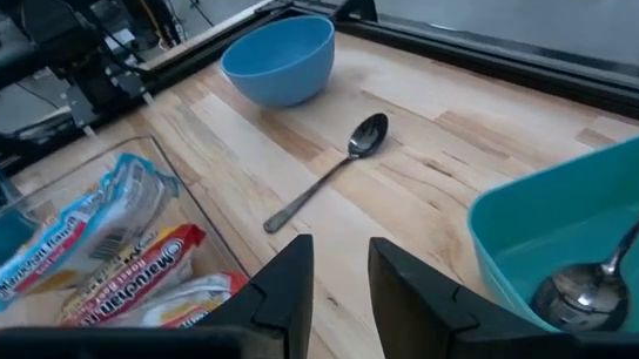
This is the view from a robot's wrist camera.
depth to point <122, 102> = 61.4 centimeters
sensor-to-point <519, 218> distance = 26.2 centimeters
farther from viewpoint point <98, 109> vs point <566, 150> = Point <98, 109>
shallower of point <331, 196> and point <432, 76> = Point <331, 196>
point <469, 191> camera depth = 32.8 centimeters
